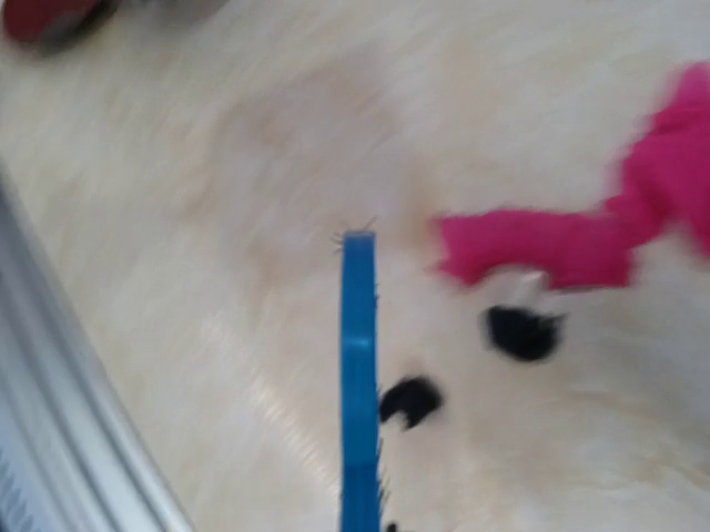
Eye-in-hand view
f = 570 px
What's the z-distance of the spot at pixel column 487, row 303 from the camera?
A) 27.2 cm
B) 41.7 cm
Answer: A
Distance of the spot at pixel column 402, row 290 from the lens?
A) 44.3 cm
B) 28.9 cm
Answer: B
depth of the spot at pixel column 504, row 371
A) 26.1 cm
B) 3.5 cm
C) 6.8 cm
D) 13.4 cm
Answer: A
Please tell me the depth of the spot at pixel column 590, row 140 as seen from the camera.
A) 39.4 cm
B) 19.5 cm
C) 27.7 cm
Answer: C
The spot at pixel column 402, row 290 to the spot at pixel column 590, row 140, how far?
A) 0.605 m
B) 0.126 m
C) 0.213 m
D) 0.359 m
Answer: B
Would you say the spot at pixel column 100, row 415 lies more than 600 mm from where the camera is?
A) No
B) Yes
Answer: A
